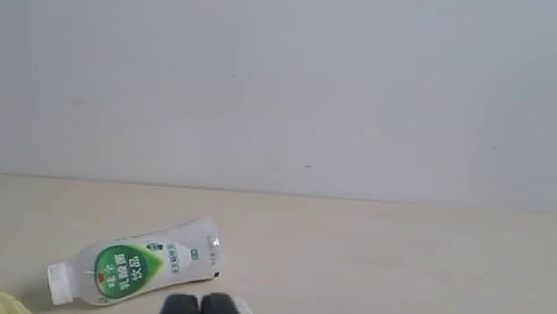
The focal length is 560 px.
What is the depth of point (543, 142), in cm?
64.7
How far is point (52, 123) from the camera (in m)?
0.832
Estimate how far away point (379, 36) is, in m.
0.646
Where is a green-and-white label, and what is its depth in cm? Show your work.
Position in the image: (125, 268)
Opposite edges: (95, 272), (157, 272)
Size in pixels = 157 - 95 = 62 px
True size: about 6.0 cm
Depth = focal length * true size / size in pixels = 560 * 6.0 / 62 = 54.2 cm
